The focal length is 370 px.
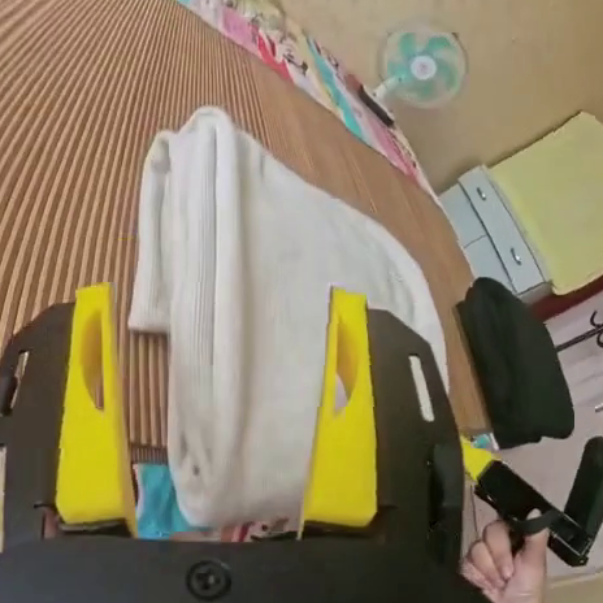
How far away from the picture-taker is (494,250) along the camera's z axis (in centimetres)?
190.4

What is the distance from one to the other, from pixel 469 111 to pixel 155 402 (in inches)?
81.78

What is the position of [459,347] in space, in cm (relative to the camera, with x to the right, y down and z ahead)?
(33.8, 9.6, 75.4)

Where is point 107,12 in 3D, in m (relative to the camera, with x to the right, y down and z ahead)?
(-0.241, -0.397, 0.354)

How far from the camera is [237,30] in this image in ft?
2.30

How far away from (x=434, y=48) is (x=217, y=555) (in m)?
1.54

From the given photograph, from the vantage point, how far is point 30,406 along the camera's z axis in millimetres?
67

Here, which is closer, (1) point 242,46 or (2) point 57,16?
(2) point 57,16

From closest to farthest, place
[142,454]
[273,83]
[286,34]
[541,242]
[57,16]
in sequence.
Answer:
[142,454]
[57,16]
[273,83]
[286,34]
[541,242]

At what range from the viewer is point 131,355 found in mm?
201

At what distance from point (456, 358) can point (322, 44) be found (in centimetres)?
130.6

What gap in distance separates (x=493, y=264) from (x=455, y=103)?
0.86m

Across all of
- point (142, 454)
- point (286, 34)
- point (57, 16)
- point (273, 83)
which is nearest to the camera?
point (142, 454)

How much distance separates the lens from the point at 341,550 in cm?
5.2

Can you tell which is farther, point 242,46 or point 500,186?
point 500,186

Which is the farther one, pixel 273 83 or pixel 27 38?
pixel 273 83

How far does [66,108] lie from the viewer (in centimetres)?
23.9

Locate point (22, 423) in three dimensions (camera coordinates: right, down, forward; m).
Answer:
(-0.061, 0.028, 0.063)

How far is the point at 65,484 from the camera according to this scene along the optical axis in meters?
0.06

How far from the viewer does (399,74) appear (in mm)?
1247

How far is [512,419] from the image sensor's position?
0.69 m

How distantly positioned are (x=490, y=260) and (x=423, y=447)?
2.11 m

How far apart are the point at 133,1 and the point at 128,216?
46.1 cm
